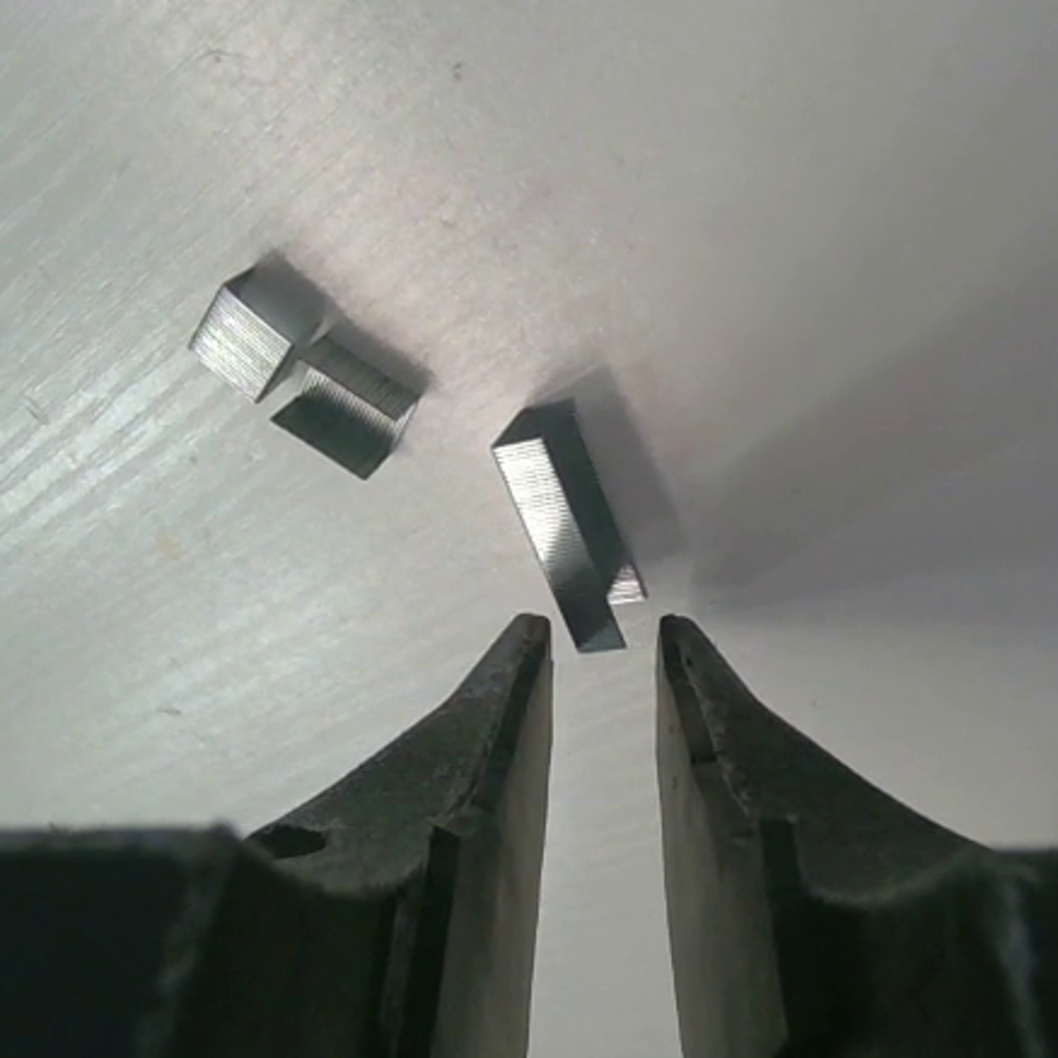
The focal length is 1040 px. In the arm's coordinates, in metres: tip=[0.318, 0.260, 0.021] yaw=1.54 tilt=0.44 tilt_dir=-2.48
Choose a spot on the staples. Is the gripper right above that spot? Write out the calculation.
Staples: pixel (566, 527)
Where the gripper would land: (607, 619)
Offset right in the image ≈ -0.006 m
Offset up in the image ≈ 0.015 m
Image right, in the arm's axes = (cos(yaw), sin(yaw)) = (cos(1.54), sin(1.54)) = (0.031, 1.000)
Image up, in the arm's axes = (-sin(yaw), cos(yaw)) = (-1.000, 0.031)
Move = offset right · image right + offset up · image up = -0.006 · (0.031, 1.000) + 0.015 · (-1.000, 0.031) = (-0.015, -0.006) m
New position = tip + move = (0.318, 0.260) + (-0.015, -0.006) = (0.303, 0.254) m
Distance to move = √((-0.015)² + (-0.006)²) = 0.016 m
Lined up (within 0.02 m)? 0.016 < 0.02, so yes
